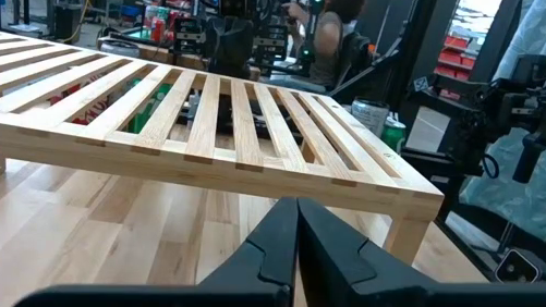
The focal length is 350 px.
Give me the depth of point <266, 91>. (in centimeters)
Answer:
39.9 cm.
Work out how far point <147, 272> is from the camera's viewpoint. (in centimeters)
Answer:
32.9 cm.
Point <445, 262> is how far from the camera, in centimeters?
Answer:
46.5 cm.
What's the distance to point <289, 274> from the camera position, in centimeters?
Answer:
6.1 cm.
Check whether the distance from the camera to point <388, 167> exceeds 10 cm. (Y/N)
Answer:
Y.
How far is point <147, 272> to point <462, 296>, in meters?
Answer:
0.339 m.
